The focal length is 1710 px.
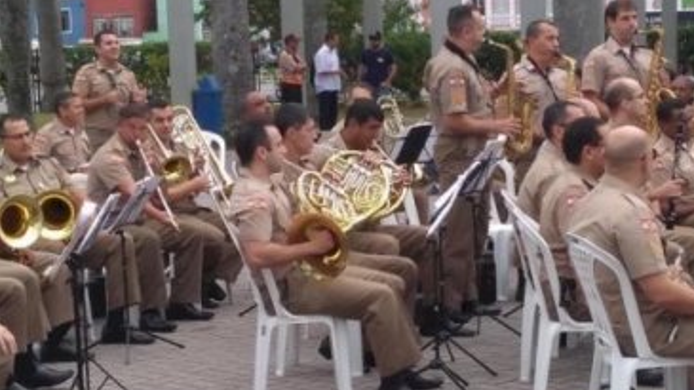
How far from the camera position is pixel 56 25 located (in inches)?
998

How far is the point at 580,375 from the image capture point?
962 cm

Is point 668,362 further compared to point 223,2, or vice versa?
point 223,2

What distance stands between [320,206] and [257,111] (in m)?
3.08

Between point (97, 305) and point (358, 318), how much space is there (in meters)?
3.26

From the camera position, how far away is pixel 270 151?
924 centimetres

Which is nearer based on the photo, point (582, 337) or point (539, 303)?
point (539, 303)

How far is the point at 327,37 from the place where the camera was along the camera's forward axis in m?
30.2

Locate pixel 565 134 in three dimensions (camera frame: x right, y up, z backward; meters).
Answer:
(1.10, 0.31, -8.62)

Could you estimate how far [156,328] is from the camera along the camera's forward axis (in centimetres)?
1154

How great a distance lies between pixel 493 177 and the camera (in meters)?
11.4

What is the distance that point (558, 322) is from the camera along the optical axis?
339 inches

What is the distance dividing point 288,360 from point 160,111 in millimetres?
2515

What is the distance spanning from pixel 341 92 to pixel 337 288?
77.4ft

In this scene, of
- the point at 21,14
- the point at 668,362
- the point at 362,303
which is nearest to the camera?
the point at 668,362

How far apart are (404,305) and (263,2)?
38323mm

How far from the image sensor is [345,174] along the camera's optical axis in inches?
364

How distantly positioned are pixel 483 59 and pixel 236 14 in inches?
285

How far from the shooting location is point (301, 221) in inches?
340

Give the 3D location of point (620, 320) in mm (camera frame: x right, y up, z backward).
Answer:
(1182, -542, -7365)

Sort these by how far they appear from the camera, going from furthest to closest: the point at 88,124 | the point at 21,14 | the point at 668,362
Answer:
the point at 21,14, the point at 88,124, the point at 668,362

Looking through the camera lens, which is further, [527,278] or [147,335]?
[147,335]

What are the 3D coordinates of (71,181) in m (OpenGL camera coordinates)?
(-1.80, 0.09, -11.27)
